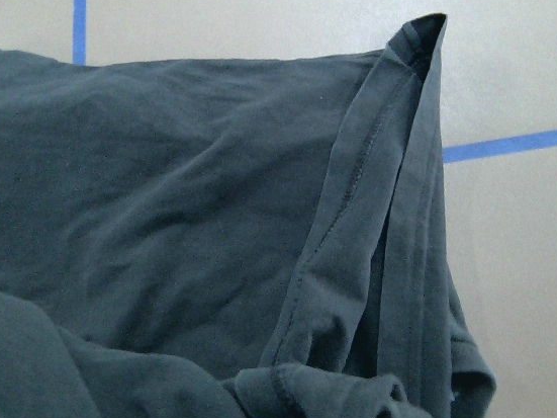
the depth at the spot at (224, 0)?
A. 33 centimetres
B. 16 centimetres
A
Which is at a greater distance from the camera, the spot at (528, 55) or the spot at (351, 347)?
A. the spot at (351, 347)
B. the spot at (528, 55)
B
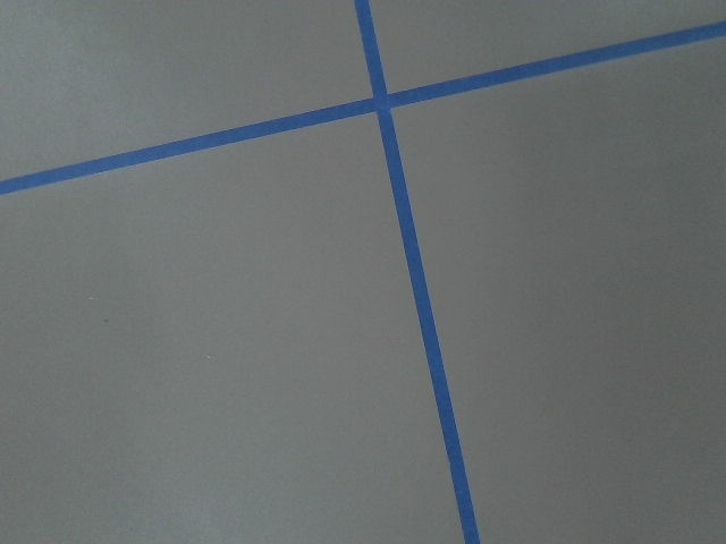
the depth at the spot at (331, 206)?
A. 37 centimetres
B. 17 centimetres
A
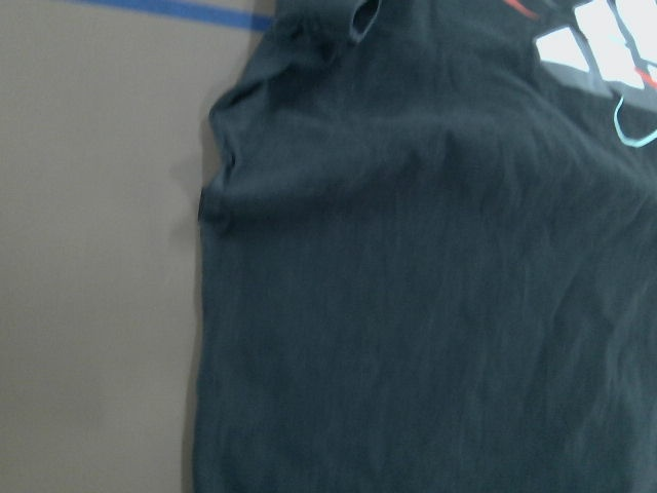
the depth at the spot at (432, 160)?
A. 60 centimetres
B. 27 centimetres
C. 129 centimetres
B
